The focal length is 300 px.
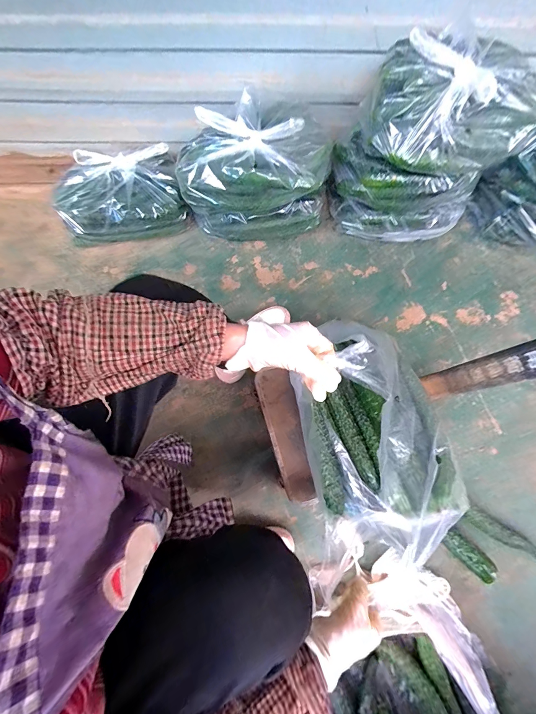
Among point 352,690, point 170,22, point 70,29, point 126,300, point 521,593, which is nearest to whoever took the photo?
point 126,300

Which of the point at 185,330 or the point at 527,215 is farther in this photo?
the point at 527,215

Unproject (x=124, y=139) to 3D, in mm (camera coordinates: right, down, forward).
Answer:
(-511, -774, 1063)

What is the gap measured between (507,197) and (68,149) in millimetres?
1428

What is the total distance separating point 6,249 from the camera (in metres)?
0.975

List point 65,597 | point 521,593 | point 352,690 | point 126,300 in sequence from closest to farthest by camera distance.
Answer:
point 65,597 < point 126,300 < point 352,690 < point 521,593

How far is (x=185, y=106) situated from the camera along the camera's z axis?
961 millimetres

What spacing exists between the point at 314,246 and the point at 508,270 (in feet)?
1.964

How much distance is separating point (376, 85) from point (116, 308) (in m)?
0.776

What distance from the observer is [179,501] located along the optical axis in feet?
2.040

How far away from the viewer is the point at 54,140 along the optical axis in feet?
3.386

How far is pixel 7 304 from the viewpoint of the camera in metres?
0.250

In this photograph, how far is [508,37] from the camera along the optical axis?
713 mm

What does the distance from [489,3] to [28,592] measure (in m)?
1.283

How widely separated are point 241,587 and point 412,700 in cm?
68.0

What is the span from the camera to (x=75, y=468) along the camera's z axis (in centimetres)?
25.5

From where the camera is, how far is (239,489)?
724mm

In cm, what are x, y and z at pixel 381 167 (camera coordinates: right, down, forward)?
(27.5, -46.0, 72.4)

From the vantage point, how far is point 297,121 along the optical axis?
26.83 inches

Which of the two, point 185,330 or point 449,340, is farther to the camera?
point 449,340

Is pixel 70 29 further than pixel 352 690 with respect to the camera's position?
Yes

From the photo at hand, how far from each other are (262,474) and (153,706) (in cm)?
48.6

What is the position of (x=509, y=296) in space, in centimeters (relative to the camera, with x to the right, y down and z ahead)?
(71.6, -18.0, 88.5)
